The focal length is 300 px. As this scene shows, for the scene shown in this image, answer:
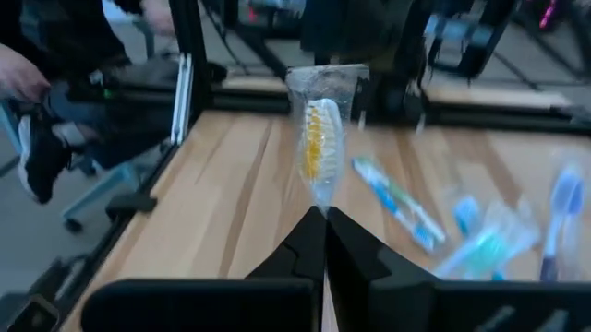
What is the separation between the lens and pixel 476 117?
0.561m

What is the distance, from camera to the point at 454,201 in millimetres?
417

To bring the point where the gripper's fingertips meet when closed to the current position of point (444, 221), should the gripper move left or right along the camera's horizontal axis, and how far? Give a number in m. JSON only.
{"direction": "right", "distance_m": 0.183}

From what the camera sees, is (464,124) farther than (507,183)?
Yes

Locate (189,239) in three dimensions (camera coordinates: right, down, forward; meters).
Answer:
(-0.127, 0.087, 0.358)

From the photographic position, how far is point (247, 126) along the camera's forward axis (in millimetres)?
548

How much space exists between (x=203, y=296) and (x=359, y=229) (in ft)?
0.187

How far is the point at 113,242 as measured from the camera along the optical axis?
352 mm

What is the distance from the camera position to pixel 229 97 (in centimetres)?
60.2

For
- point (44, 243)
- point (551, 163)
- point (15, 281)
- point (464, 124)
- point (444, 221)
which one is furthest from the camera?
point (44, 243)

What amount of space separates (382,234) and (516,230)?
175mm

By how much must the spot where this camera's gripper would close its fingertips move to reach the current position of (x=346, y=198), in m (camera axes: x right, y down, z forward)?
(0.061, 0.026, 0.306)

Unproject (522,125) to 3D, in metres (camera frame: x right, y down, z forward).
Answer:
(0.420, -0.076, 0.549)

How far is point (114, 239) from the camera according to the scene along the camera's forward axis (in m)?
0.356

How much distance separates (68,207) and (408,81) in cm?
151.8

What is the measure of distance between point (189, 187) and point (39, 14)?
1.274ft

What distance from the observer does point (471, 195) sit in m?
0.425

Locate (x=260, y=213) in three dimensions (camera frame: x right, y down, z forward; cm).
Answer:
(-4.5, 6.1, 39.3)

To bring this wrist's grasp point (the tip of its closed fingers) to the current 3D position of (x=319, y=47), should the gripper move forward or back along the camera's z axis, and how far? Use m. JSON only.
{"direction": "forward", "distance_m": 0.089}

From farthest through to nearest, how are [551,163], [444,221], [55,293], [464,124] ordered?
[464,124]
[551,163]
[444,221]
[55,293]

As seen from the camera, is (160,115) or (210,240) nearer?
(210,240)

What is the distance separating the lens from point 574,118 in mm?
556

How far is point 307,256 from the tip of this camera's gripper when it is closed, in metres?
0.042

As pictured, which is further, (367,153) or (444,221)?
(367,153)

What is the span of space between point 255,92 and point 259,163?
7.97 inches

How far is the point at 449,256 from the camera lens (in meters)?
0.347

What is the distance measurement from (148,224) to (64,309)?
0.116 metres
